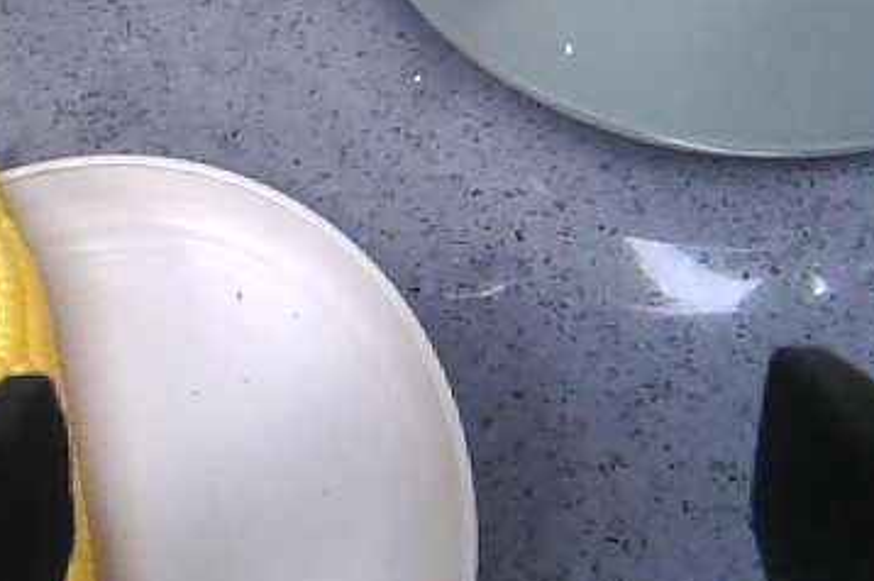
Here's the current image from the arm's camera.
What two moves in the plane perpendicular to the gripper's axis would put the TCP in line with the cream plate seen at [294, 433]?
left by 1.1 in, then down by 4.6 in
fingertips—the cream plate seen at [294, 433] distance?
8.1 in
